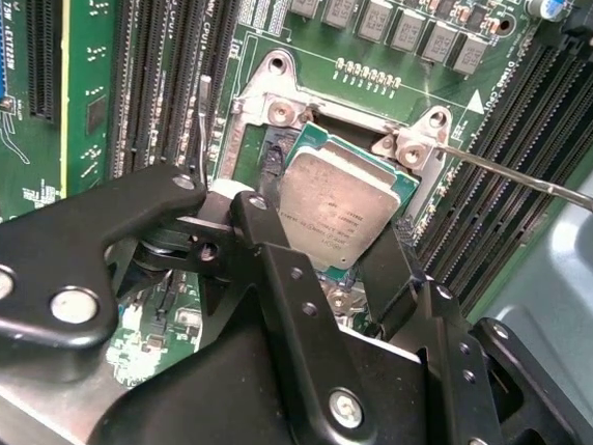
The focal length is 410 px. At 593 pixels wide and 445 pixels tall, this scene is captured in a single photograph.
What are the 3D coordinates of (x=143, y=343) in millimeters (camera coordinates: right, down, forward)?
(-74, 58, 197)

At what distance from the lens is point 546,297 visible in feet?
0.503

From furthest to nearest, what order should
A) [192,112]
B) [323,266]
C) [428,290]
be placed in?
[323,266], [192,112], [428,290]

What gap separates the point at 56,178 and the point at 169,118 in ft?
0.170

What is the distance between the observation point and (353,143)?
0.464 feet

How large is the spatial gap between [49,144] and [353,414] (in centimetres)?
13.8

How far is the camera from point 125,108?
0.437 feet

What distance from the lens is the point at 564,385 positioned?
0.136m

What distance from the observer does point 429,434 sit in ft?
0.243

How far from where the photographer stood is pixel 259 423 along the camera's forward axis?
0.062 m

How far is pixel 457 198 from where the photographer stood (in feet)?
0.491

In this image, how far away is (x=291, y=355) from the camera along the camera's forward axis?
69 millimetres

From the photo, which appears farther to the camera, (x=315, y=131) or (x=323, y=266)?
(x=323, y=266)

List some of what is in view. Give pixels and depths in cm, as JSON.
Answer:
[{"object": "cpu", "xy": [338, 196], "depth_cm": 14.1}]

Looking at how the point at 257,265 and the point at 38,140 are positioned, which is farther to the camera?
the point at 38,140

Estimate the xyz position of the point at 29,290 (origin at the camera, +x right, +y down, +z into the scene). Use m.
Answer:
(-0.041, 0.010, 0.062)

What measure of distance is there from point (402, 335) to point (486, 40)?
9.2 cm

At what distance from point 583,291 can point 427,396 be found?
9.5 cm
